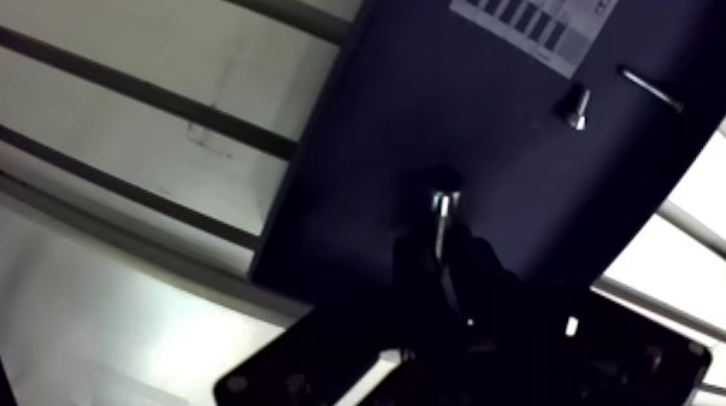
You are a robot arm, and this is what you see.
Going straight from the tray at pixel (514, 125) to the bolt at pixel (443, 210) covers four centimetres.
The camera sees the bolt at pixel (443, 210) at a depth of seventeen centimetres.
For the spot at pixel (172, 260) versus the spot at pixel (428, 118), closer to the camera is the spot at pixel (428, 118).
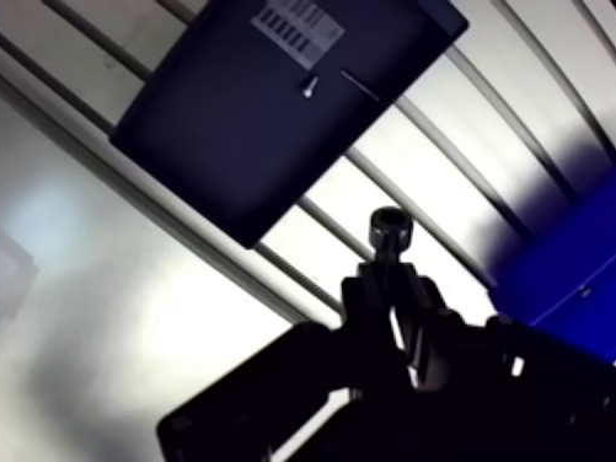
Going straight from the black socket-head bolt at pixel (390, 230) to the spot at pixel (298, 209) covers nineteen centimetres.
The camera sees the black socket-head bolt at pixel (390, 230) at a depth of sixteen centimetres.
For the spot at pixel (6, 399) versus the spot at pixel (298, 209), closer to the camera is the spot at pixel (298, 209).
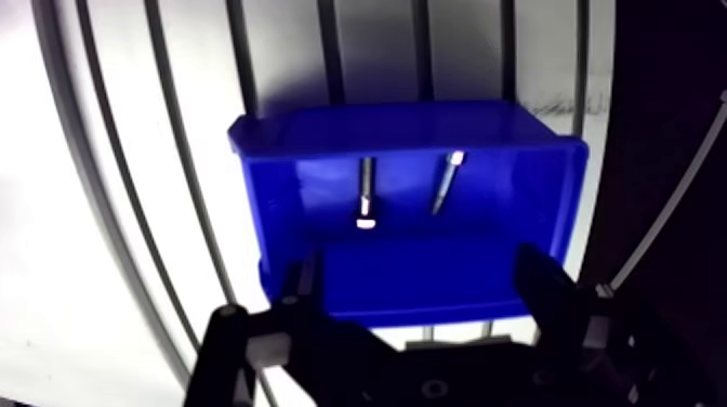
Going straight from the spot at pixel (478, 231) to the blue bin at pixel (400, 130) covers eleven centimetres.
The camera sees the blue bin at pixel (400, 130) at a depth of nineteen centimetres.
For the spot at pixel (426, 55) versus the spot at pixel (478, 231), closer to the camera is the spot at pixel (426, 55).
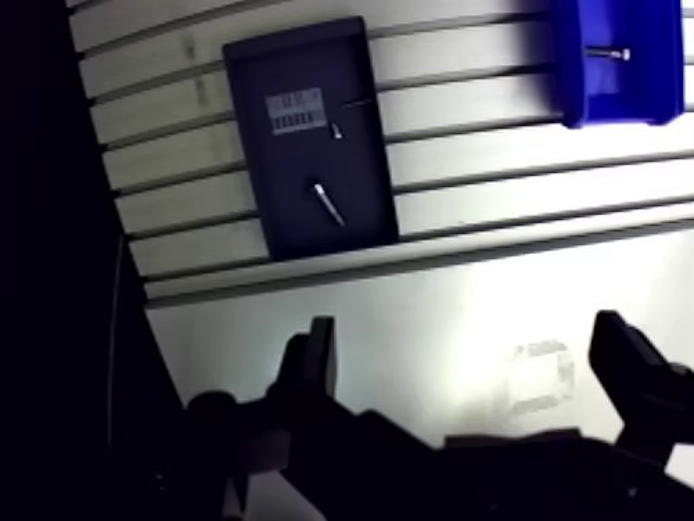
Going straight from the dark rectangular tray at pixel (269, 194) to the smaller fastener at pixel (337, 129) covers nine centimetres.
The camera sees the white label at pixel (295, 110) at a depth of forty-seven centimetres.
For the bolt at pixel (327, 205) versus the spot at pixel (540, 434), closer to the camera is the bolt at pixel (327, 205).
